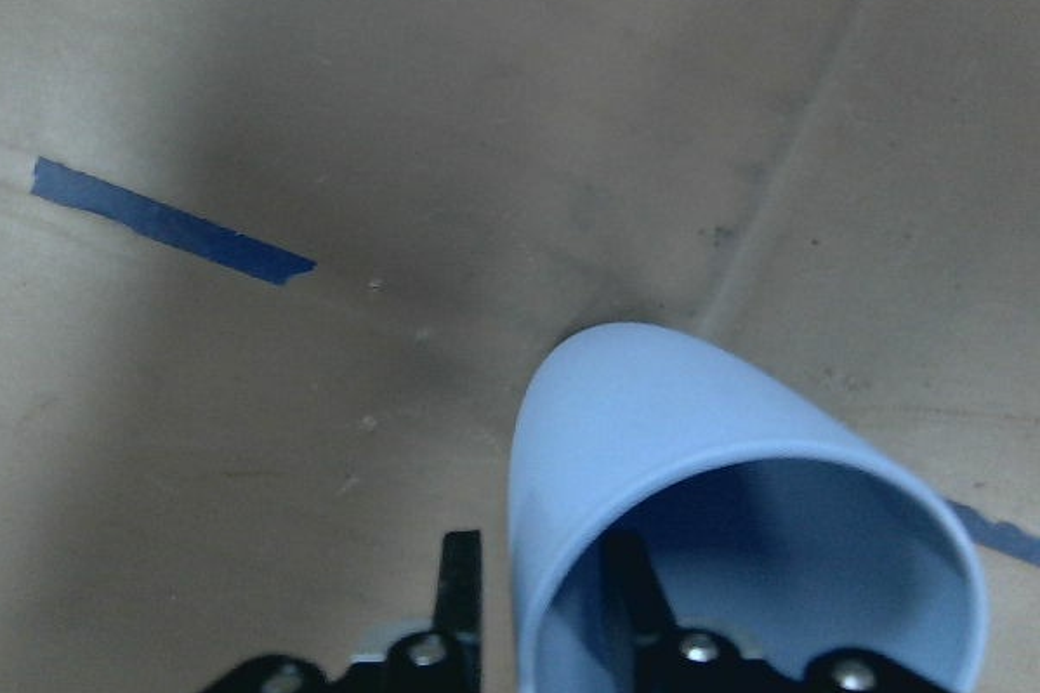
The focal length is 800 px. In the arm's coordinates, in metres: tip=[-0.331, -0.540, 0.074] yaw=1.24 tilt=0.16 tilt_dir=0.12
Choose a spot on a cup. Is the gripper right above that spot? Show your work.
Cup: pixel (794, 544)
Going straight down, the gripper lands at: (514, 420)
Offset right in the picture ≈ 0.060 m
Offset up in the picture ≈ -0.009 m
Picture right, in the arm's axes = (cos(yaw), sin(yaw)) = (cos(1.24), sin(1.24)) = (0.325, 0.946)
Picture up, in the arm's axes = (-sin(yaw), cos(yaw)) = (-0.946, 0.325)
Move = offset right · picture right + offset up · picture up = 0.060 · (0.325, 0.946) + (-0.009) · (-0.946, 0.325) = (0.028, 0.054) m
Target = tip + move = (-0.331, -0.540) + (0.028, 0.054) = (-0.303, -0.486) m
Distance to move = √(0.028² + 0.054²) = 0.061 m
Lined up (within 0.02 m)? 0.061 ≥ 0.02, so no
